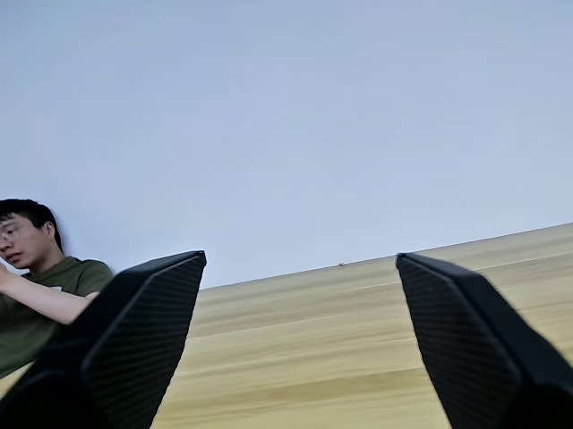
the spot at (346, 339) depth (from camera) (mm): 426
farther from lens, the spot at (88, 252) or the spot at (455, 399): spot at (88, 252)
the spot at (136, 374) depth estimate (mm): 61
